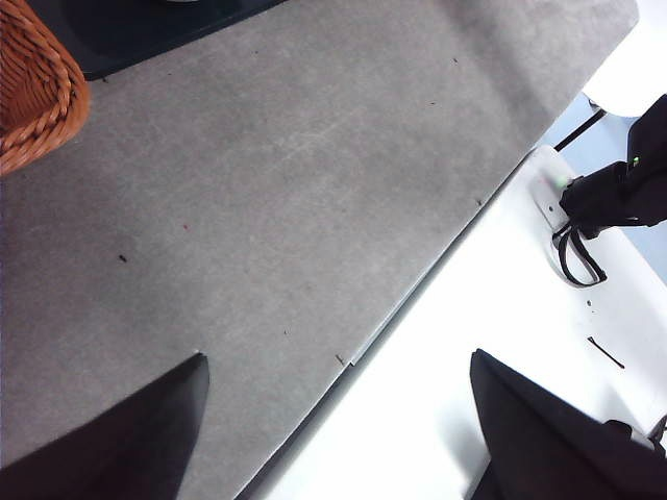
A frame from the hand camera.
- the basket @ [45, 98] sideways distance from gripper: 15 cm left
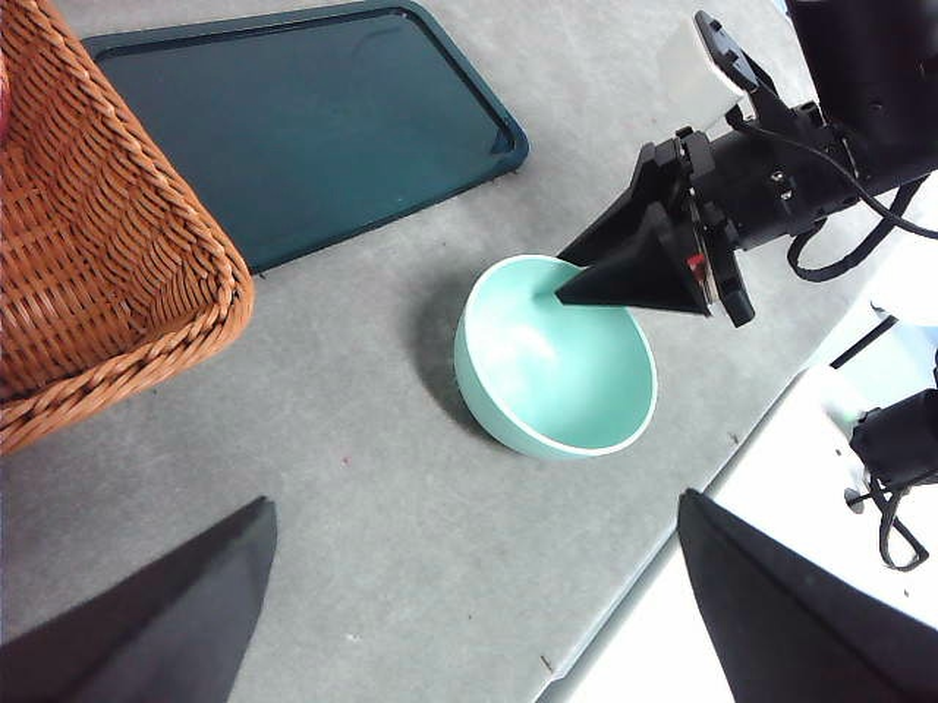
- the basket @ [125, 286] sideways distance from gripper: 16 cm left
